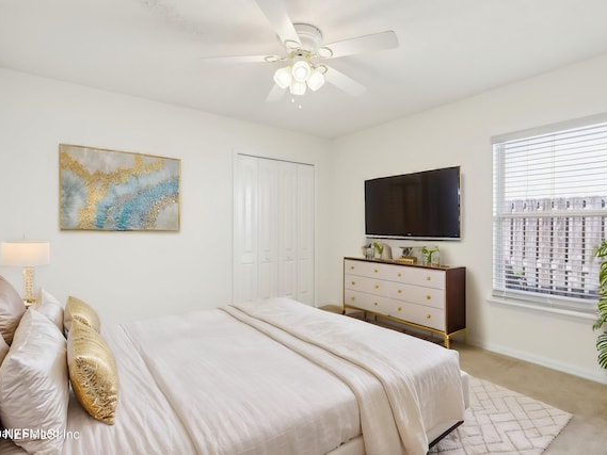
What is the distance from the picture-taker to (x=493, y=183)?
11.2 feet

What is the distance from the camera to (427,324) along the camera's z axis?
11.5 feet

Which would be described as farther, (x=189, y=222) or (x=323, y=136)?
(x=323, y=136)

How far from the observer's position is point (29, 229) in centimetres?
303

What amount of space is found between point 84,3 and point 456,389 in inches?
127

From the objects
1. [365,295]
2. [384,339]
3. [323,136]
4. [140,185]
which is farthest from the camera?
[323,136]

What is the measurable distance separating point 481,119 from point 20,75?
4.49 metres

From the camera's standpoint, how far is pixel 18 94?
2.98 metres

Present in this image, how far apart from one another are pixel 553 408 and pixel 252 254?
3.39m

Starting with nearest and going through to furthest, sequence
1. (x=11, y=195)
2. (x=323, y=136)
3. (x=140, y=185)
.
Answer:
(x=11, y=195) < (x=140, y=185) < (x=323, y=136)

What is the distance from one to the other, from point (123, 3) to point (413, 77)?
7.84 ft

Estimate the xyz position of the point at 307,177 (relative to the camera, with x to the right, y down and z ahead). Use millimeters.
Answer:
(66, -769, 5055)

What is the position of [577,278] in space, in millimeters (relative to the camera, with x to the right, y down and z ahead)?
(2385, 446, 2867)

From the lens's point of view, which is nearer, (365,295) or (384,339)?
(384,339)

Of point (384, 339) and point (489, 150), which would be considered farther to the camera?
point (489, 150)

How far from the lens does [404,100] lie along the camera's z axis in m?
3.67

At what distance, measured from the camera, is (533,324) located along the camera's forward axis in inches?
123

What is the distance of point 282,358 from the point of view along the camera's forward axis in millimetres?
1816

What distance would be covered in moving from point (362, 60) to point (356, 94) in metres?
0.31

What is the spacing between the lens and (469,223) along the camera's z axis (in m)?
3.60

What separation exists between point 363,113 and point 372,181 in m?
0.94

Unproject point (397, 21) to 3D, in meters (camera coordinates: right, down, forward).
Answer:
(0.64, -1.41, 2.26)

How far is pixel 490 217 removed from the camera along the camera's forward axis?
135 inches
